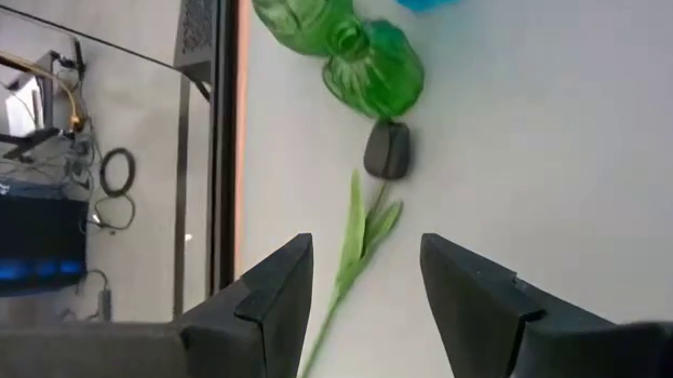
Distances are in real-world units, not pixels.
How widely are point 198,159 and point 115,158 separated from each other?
76.5 cm

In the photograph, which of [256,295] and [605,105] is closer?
[256,295]

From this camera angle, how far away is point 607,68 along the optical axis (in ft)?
0.737

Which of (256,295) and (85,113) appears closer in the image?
(256,295)

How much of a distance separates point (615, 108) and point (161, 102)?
217.8 centimetres

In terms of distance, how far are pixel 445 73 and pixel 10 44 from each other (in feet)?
13.241

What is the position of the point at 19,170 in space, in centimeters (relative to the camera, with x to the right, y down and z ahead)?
(-222.3, -13.3, 245.6)

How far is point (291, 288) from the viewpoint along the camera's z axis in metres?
0.075

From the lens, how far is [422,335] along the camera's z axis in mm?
260

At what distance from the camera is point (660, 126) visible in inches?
8.19

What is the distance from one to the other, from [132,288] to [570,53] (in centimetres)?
221.1

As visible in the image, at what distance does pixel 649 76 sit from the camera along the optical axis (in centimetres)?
21.4

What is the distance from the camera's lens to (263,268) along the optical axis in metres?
0.079

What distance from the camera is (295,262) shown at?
81 mm

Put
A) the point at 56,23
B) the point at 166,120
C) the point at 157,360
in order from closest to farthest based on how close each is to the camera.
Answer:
the point at 157,360 → the point at 166,120 → the point at 56,23

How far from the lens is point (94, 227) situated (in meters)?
2.180

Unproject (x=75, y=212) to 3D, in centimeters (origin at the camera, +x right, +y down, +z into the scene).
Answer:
(-164.4, 14.6, 219.4)

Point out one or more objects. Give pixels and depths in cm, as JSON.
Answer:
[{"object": "dark tulip bud", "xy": [388, 149], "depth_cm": 25.7}, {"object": "green vase", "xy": [372, 61], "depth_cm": 24.1}]
